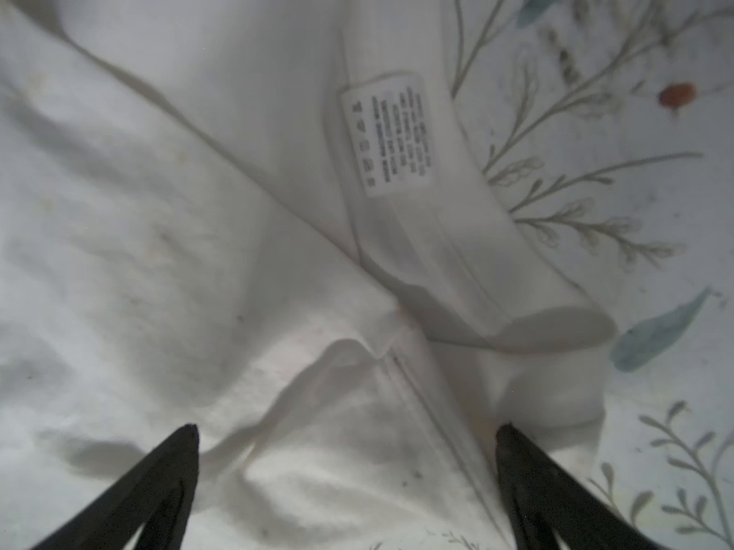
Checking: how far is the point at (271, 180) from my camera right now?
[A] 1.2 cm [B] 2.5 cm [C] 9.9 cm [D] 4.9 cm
C
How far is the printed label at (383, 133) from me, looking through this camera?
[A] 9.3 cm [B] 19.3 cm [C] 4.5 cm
A
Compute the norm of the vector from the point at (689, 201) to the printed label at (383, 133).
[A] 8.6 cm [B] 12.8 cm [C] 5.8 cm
A
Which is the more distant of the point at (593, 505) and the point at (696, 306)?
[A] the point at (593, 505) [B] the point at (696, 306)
B
